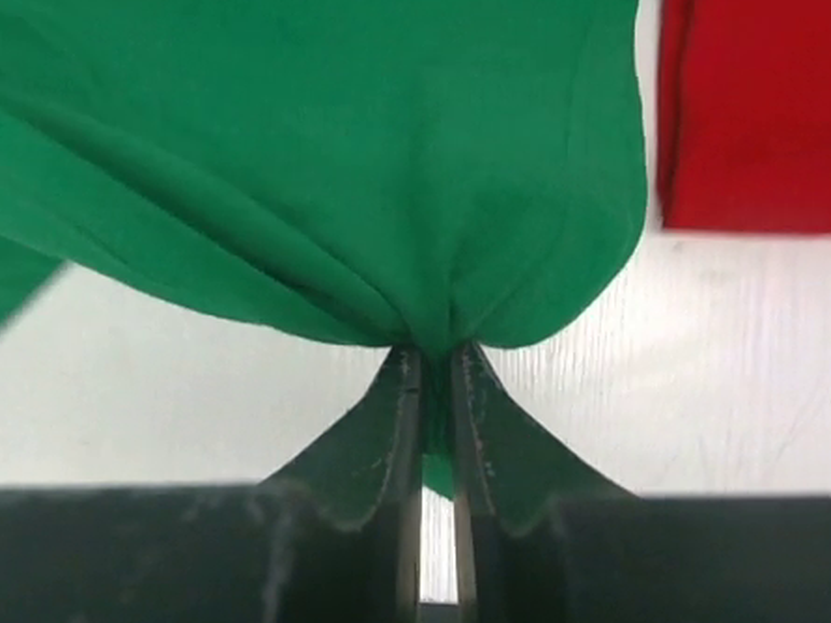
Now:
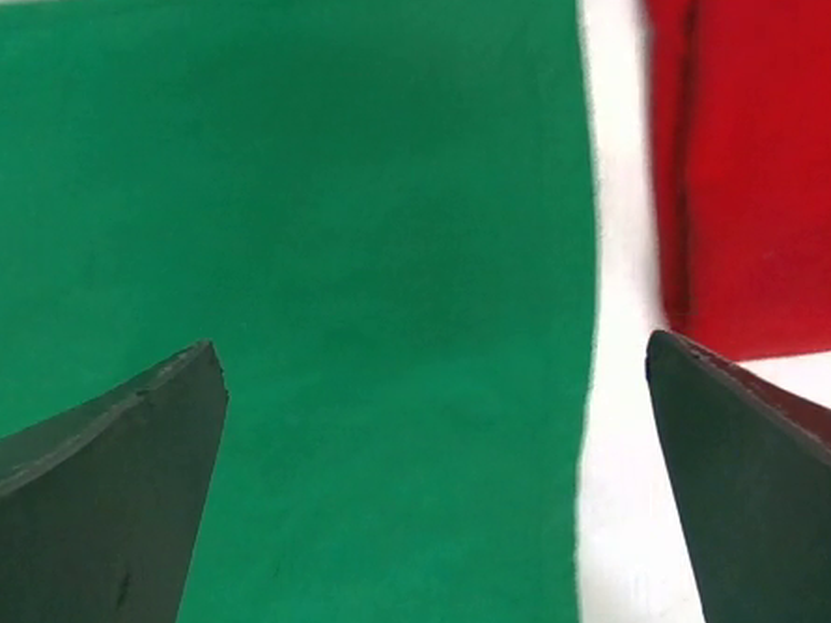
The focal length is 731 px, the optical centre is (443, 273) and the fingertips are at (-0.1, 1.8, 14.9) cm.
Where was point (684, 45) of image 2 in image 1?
out of view
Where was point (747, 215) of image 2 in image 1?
[721, 114]
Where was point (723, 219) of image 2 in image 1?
[704, 114]
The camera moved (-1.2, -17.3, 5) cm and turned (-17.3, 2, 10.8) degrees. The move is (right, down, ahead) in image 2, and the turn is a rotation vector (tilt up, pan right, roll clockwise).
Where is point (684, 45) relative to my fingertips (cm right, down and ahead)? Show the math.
In image 1: out of view, so can't triangulate
Depth ~ 24.2 cm
Right of the camera = (x - centre x) * depth / focal length = (684 - 443) * 24.2 / 731 = 8.0 cm
Down from the camera = (y - centre y) * depth / focal length = (45 - 273) * 24.2 / 731 = -7.5 cm
Offset = (right, down, depth) - fingertips = (8.0, -7.5, 24.2) - (-0.1, 1.8, 14.9) = (8.1, -9.3, 9.3) cm
Between the fingers? no
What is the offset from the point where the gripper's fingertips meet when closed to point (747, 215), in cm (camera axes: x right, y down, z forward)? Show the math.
In image 1: (721, 114)
Lens distortion: small
Corrected for the turn = (721, 114) rotated by (17.3, -2, -10.8) degrees = (666, -193)
Disparity in y = -193 - 215 = -408 px
Pixels from centre = -193 - 273 = -466 px
Depth = (focal length * move down - pixels from centre * move ahead) / disparity = (731 * (-17.3) - (-466) * 5) / (-408) = (-12646.3 - (-2330)) / (-408) = -10316.3 / (-408) = 25.3 cm
Right of the camera = (x - centre x) * depth / focal length = (747 - 443) * 25.3 / 731 = 10.5 cm
Down from the camera = (y - centre y) * depth / focal length = (215 - 273) * 25.3 / 731 = -2.0 cm
Offset = (right, down, depth) - fingertips = (10.5, -2.0, 25.3) - (-0.1, 1.8, 14.9) = (10.6, -3.8, 10.4) cm
Between the fingers? no
